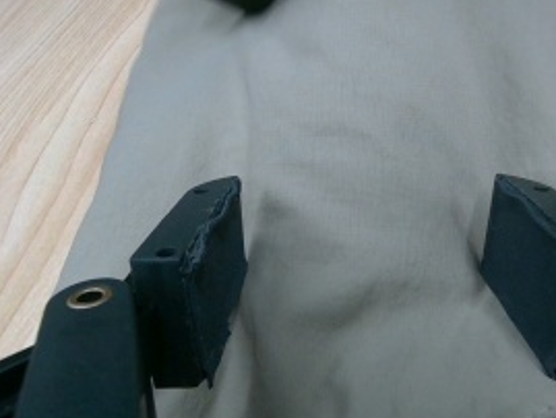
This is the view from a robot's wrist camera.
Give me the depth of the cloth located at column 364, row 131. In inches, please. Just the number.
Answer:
5.6
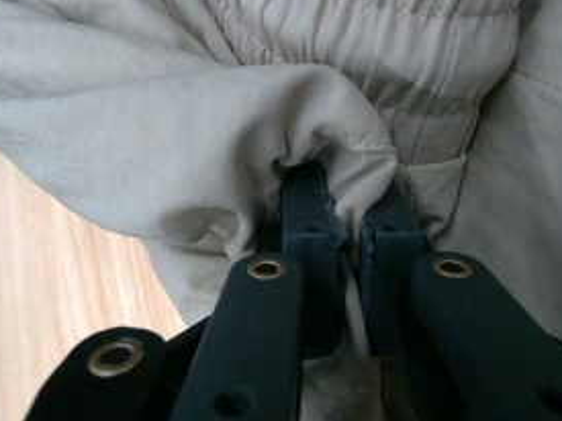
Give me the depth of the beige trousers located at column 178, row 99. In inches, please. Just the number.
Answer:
3.6
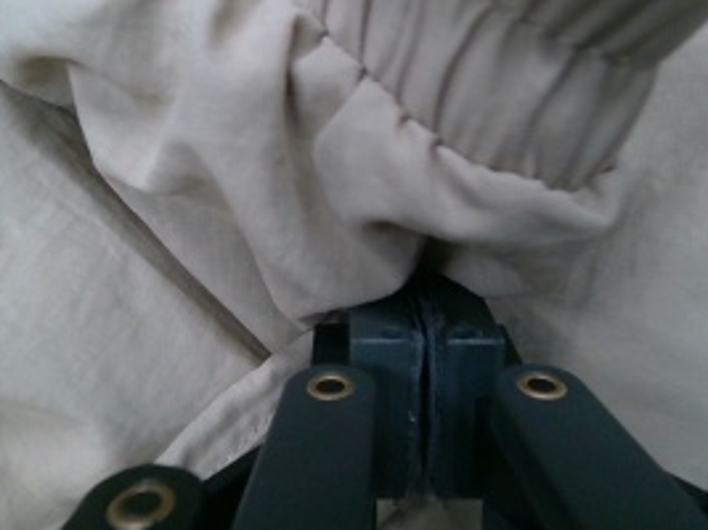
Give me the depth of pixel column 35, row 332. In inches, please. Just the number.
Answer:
3.8
